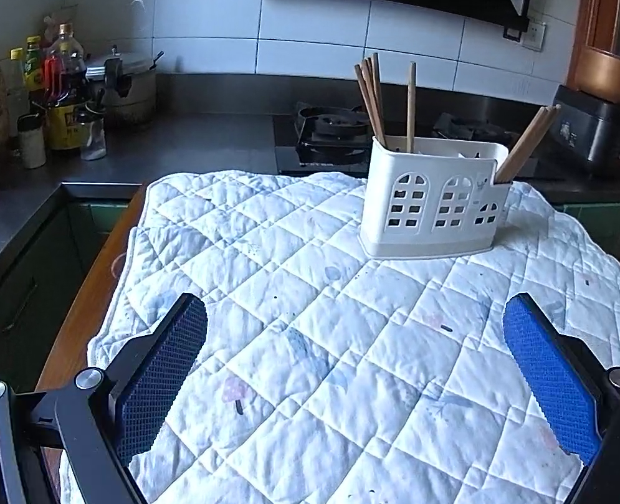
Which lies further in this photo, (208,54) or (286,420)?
(208,54)

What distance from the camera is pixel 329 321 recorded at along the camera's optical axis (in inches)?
15.14

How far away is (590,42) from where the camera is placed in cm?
99.9

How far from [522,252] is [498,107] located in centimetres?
91.2

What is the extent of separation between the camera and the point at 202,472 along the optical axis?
24.2cm

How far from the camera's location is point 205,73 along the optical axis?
1.019 m

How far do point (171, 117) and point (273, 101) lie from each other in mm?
313

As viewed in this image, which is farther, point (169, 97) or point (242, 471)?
point (169, 97)

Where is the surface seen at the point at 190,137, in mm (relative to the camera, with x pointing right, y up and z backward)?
(-297, 269, -883)

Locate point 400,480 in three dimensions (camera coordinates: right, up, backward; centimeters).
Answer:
(6.0, -17.1, -24.2)

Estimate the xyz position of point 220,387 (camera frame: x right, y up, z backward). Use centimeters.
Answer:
(-7.7, -11.7, -31.0)

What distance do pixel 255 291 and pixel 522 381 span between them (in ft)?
0.954

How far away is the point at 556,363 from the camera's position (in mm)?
76

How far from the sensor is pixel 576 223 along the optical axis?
0.573 metres

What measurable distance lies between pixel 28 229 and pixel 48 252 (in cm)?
8.1

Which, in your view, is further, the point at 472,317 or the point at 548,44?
the point at 548,44

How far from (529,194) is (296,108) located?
0.634 metres

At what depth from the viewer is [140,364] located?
8.3cm

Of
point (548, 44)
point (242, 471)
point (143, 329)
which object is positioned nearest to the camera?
point (242, 471)

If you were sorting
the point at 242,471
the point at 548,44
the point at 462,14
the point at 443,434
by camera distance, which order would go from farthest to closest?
the point at 548,44 > the point at 462,14 > the point at 443,434 > the point at 242,471

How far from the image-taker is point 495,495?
0.731ft

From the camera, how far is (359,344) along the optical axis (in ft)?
1.186

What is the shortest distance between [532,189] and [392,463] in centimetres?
68.0
